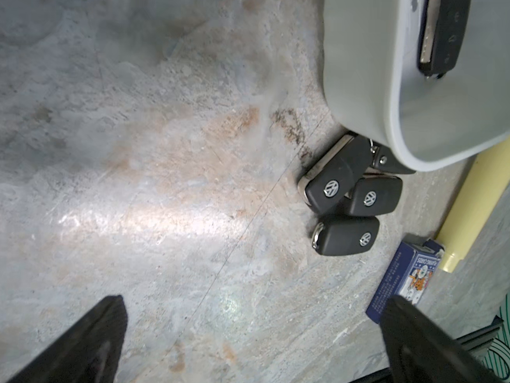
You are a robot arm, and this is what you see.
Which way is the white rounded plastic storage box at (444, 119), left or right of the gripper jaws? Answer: Right.
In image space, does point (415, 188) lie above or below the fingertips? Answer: Above.
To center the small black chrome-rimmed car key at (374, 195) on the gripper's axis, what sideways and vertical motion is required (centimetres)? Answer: Right by 10.0 cm, down by 3.5 cm.
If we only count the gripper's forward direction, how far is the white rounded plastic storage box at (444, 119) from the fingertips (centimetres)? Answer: 11.9 cm.
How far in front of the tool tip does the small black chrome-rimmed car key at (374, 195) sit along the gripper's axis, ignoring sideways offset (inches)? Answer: 4.6 in.
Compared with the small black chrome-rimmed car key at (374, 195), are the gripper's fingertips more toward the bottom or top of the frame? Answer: Bottom.
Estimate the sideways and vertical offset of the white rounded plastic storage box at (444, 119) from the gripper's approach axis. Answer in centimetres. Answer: Right by 14.0 cm, up by 2.6 cm.
